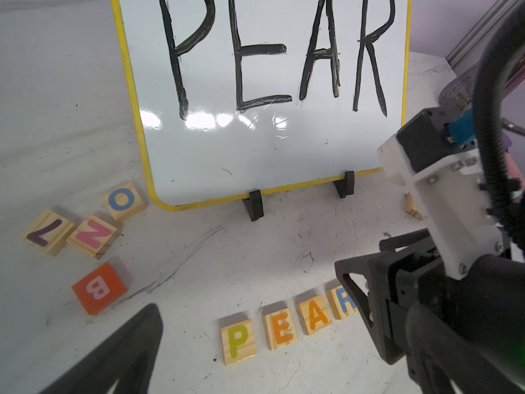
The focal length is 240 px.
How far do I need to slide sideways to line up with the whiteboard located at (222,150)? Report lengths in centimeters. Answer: Left by 7.2 centimeters.
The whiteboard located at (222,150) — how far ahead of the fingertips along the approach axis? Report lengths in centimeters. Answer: Approximately 19.2 centimeters.
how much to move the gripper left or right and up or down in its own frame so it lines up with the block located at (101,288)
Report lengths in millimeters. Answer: Left by 166 millimeters, down by 90 millimeters.
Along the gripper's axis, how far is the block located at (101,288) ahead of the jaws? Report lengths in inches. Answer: Approximately 3.6 inches.
